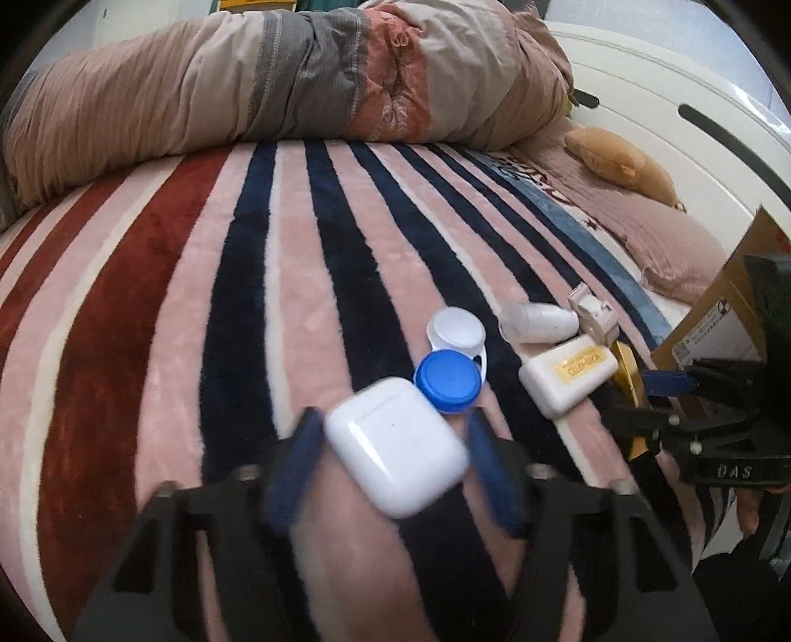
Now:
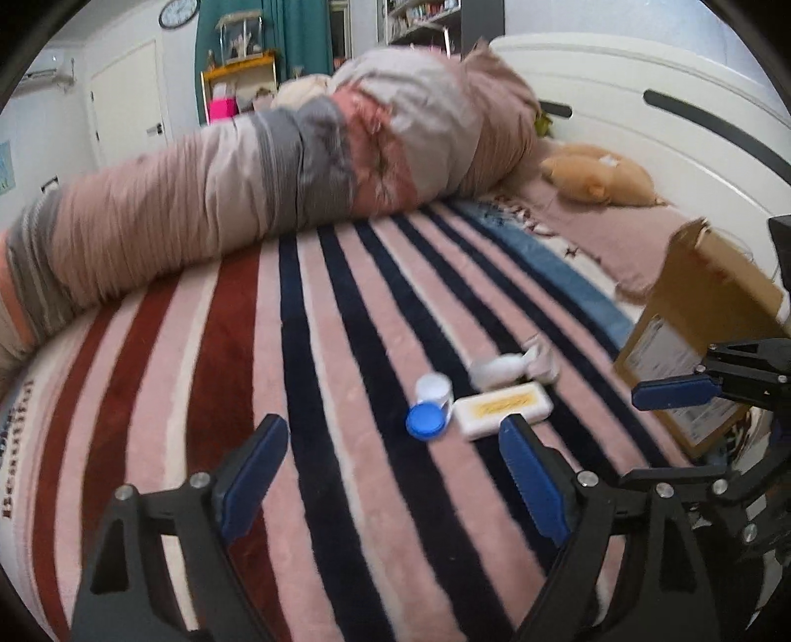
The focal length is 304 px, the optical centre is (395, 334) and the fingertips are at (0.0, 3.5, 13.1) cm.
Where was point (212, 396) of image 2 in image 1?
[111, 302]
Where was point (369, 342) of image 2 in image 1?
[352, 253]
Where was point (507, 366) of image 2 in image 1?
[555, 316]
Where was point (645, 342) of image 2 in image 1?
[705, 327]
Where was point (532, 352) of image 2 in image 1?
[592, 303]
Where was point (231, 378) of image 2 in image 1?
[143, 279]
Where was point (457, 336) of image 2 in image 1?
[477, 269]
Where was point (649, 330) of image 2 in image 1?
[712, 313]
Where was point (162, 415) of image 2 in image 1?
[48, 324]
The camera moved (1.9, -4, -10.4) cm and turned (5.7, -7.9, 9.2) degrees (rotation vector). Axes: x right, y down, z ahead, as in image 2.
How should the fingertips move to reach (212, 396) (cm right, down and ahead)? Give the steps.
Match in image 1: (111, 302)
Lens distortion: too large to triangulate
Depth by eye: about 25.3 cm
Right of the camera: about -17.7 cm
Down from the camera: about 6.0 cm
Offset = (right, down, depth) - fingertips = (-17.7, 6.0, 25.3) - (0.0, 3.5, 13.1) = (-17.7, 2.5, 12.2) cm
Would closing now pinch that exact spot? no
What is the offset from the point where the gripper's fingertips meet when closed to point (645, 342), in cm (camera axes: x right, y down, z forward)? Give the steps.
Match in image 1: (705, 327)
Lens distortion: too large to triangulate
Depth by eye: about 22.2 cm
Right of the camera: about 24.5 cm
Down from the camera: about 0.8 cm
Offset = (right, down, depth) - fingertips = (24.5, 0.8, 22.2) - (0.0, 3.5, 13.1) = (24.5, -2.7, 9.1) cm
Would closing now pinch that exact spot? no
